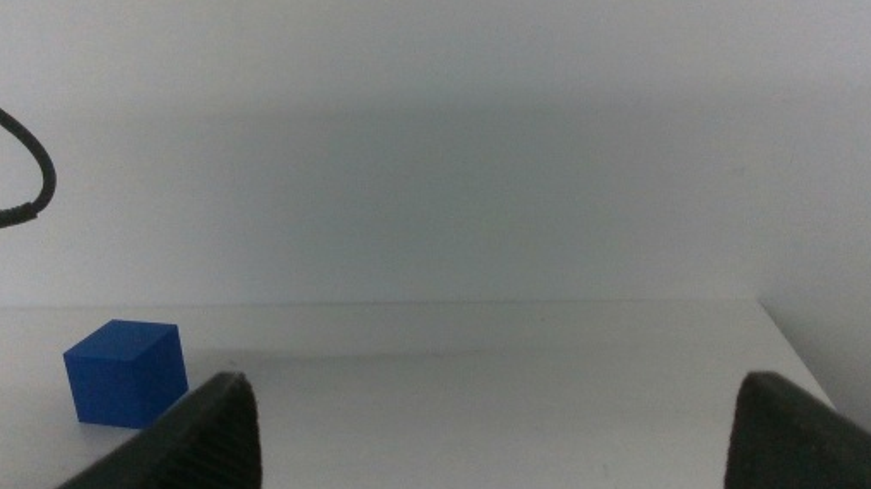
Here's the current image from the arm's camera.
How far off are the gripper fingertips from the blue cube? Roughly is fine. Around 42 centimetres to the blue cube.
